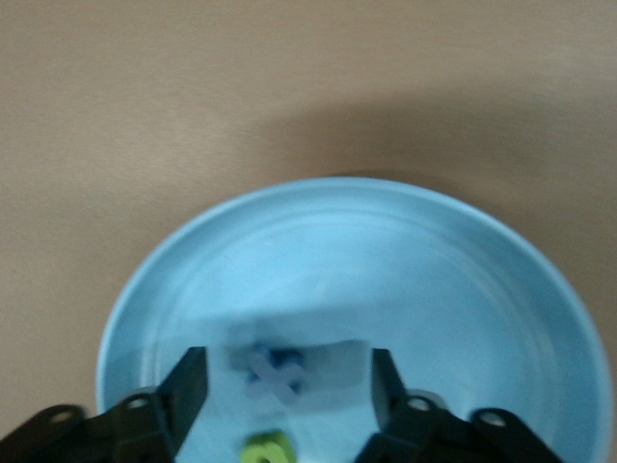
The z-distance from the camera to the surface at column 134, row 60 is 14.8 cm.
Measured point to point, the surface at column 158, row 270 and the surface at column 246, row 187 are 4.8 cm apart.
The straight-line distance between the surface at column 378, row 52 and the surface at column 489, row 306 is 11.0 cm.
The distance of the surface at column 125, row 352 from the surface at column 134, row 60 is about 11.9 cm.
